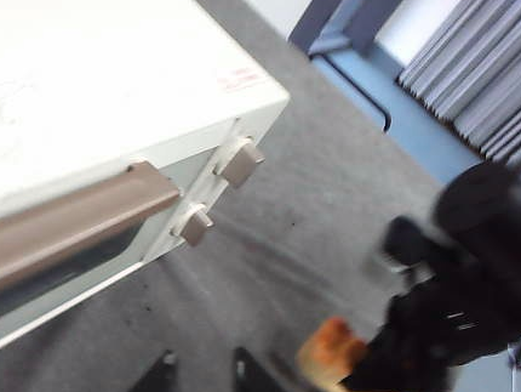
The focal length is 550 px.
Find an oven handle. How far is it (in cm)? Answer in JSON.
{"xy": [34, 239], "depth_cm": 22.2}
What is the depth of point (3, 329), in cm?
35.1
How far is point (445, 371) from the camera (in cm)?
40.1
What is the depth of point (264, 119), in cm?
38.2
